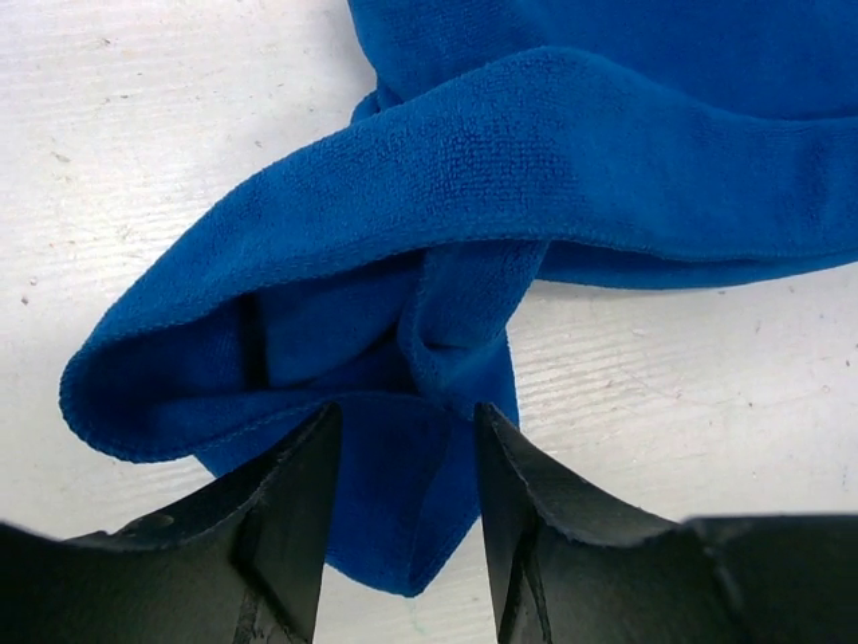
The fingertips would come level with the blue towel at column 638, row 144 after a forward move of 44 millimetres.
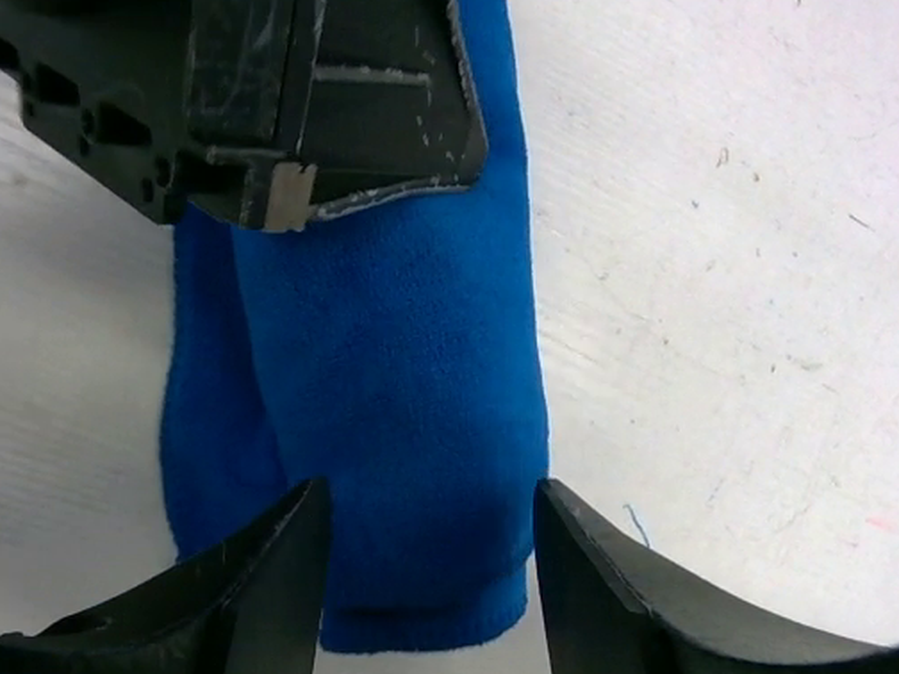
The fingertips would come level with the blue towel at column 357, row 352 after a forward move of 29 millimetres.
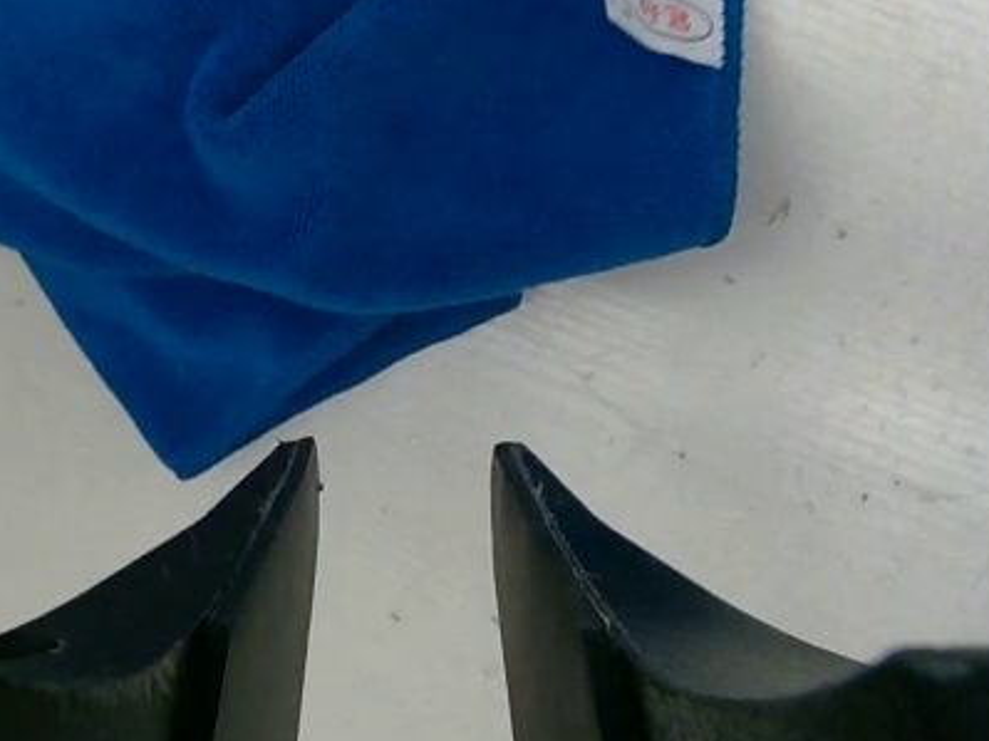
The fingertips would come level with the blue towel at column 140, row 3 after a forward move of 119 millimetres.
